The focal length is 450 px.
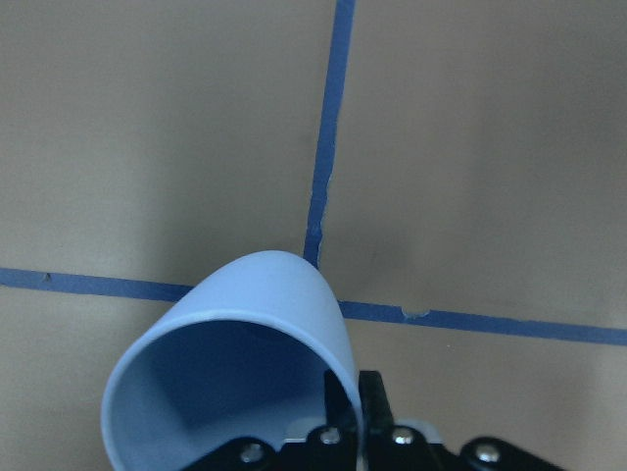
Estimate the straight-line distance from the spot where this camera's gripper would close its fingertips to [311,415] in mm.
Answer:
37

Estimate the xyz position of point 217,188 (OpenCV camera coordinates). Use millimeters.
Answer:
(-53, -26, 244)

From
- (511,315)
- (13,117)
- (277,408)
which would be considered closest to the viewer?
(277,408)

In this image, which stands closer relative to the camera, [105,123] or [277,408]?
[277,408]

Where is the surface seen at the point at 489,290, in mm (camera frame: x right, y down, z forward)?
(99, 31, 260)

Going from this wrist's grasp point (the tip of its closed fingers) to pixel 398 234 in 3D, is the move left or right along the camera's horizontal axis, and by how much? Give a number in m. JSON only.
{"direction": "right", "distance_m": 0.033}

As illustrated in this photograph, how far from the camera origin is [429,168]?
0.822 feet

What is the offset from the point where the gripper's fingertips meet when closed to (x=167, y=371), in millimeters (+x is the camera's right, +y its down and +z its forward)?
(-71, -5, 18)

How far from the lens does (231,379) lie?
0.670ft

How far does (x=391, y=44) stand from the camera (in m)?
0.243

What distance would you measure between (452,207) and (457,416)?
0.122 m

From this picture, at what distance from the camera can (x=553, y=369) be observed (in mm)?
267

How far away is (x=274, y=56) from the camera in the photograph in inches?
9.43

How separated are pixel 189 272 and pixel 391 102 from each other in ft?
0.469

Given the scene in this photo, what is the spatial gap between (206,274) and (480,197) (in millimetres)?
158

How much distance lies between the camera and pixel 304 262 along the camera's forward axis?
23.9 centimetres

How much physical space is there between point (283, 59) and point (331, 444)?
19.5cm

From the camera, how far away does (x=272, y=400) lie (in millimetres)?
200

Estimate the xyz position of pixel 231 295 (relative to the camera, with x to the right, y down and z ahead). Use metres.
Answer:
(-0.027, 0.019, 0.144)

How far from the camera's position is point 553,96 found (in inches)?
9.91

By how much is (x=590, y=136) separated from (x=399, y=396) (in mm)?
183

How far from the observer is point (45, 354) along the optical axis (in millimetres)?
246

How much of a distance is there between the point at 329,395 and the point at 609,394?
0.726 ft

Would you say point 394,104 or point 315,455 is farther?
point 394,104

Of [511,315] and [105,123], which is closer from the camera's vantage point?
[105,123]

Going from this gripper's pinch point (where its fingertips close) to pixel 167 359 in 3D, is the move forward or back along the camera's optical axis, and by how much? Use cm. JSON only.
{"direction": "forward", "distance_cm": 2.0}

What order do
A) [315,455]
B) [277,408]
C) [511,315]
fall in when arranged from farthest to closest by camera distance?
1. [511,315]
2. [277,408]
3. [315,455]
